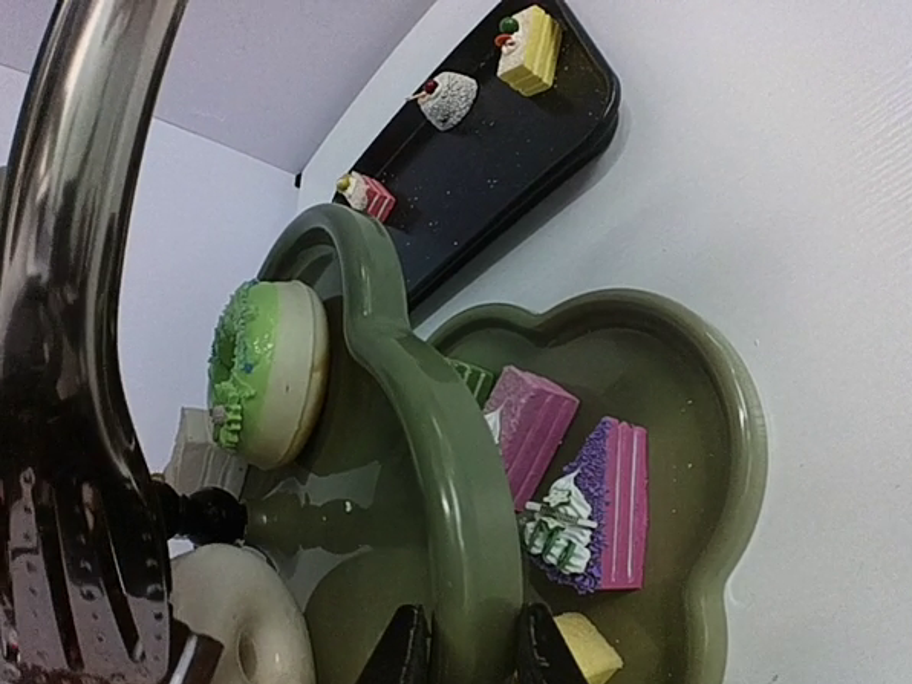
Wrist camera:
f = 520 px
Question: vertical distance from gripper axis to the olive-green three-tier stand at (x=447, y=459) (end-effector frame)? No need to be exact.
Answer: Seen from the wrist camera, the olive-green three-tier stand at (x=447, y=459) sits off the gripper axis vertically, at 0.03 m up.

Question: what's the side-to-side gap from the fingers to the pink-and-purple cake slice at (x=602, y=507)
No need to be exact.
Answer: Lining my fingers up with the pink-and-purple cake slice at (x=602, y=507) takes a sideways move of 0.05 m to the right.

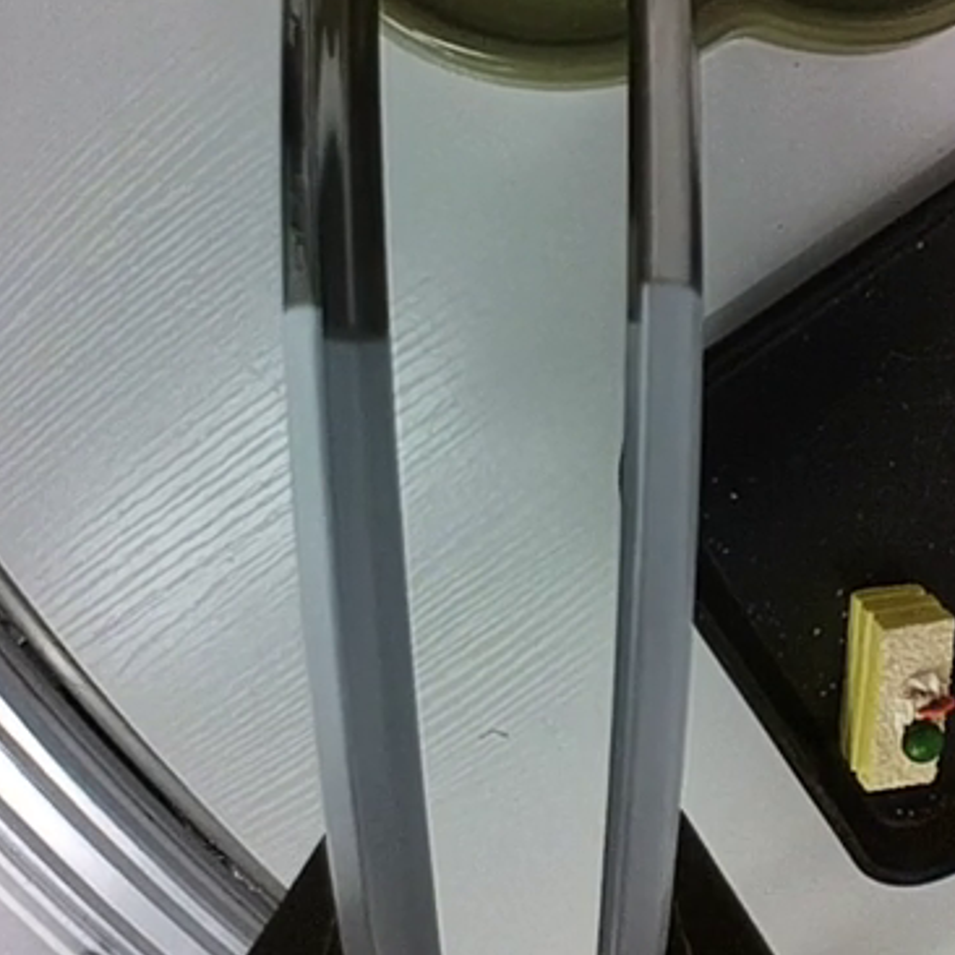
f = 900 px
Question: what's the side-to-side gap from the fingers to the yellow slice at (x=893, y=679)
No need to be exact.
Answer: Lining my fingers up with the yellow slice at (x=893, y=679) takes a sideways move of 0.12 m to the right.

